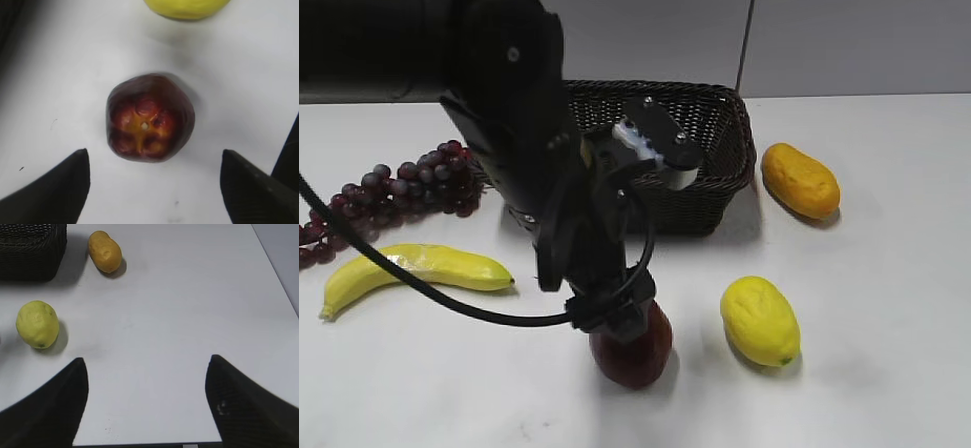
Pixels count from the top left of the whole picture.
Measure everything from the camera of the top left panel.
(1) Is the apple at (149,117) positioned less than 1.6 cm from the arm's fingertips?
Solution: no
